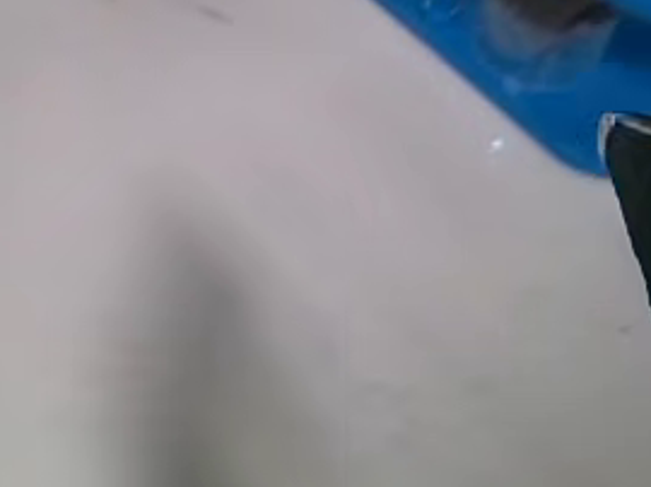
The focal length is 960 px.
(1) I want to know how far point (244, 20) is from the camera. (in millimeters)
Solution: 210 mm
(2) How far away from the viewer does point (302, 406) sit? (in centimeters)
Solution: 16.0 cm
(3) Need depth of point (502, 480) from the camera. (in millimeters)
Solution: 156 mm
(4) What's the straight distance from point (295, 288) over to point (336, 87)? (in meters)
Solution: 0.050 m
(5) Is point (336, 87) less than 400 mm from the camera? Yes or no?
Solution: Yes
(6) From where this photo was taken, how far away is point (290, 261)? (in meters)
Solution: 0.175 m
